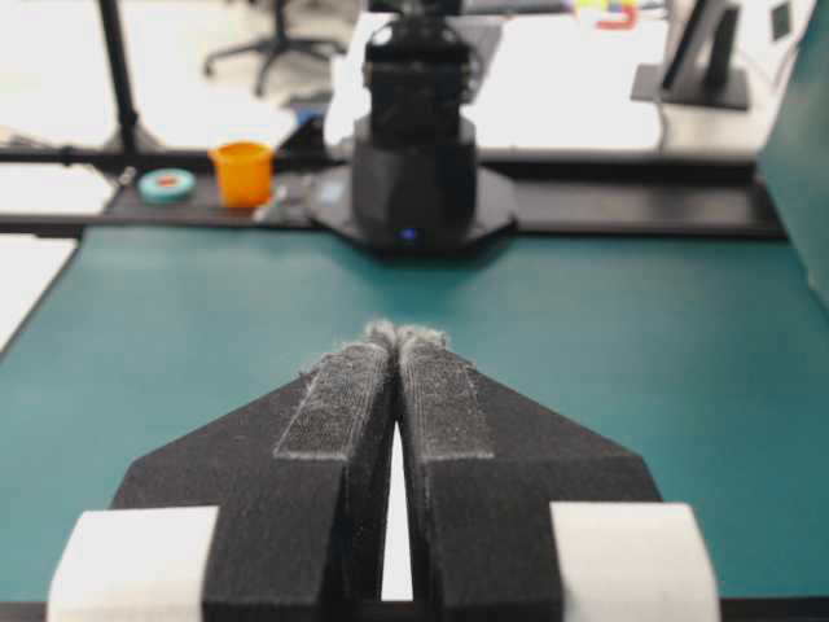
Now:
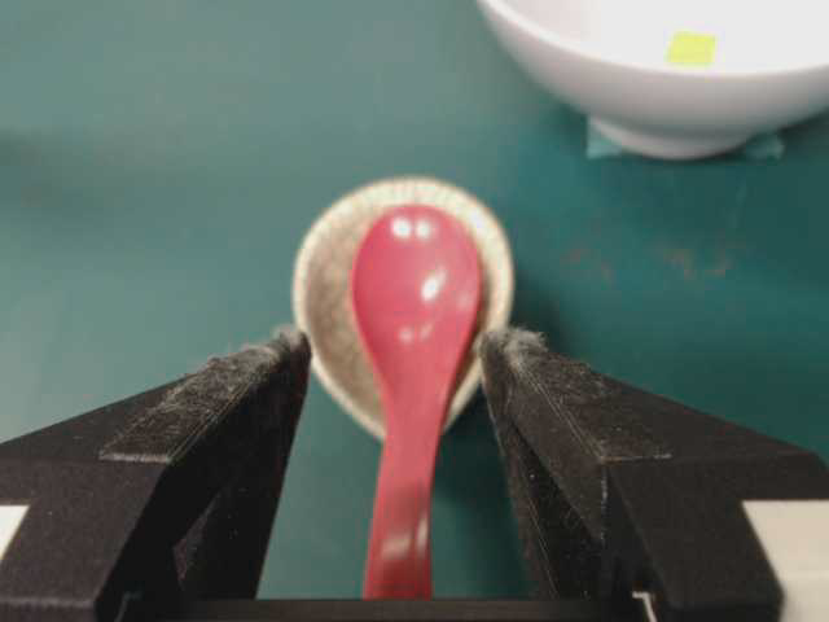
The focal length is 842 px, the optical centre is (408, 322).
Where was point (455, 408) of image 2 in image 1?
out of view
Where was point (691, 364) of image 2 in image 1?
out of view
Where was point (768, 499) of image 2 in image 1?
on the gripper
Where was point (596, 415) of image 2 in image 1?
on the gripper
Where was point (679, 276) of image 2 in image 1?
out of view
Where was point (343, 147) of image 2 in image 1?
out of view
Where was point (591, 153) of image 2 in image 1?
out of view
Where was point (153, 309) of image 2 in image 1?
out of view
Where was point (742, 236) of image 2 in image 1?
out of view
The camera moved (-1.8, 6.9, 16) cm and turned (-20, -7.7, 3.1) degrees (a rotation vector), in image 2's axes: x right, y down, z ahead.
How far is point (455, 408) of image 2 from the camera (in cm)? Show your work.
In image 1: out of view, so can't triangulate
Estimated depth ≈ 21.0 cm
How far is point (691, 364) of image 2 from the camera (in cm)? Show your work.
In image 1: out of view, so can't triangulate
Estimated depth ≈ 23.6 cm
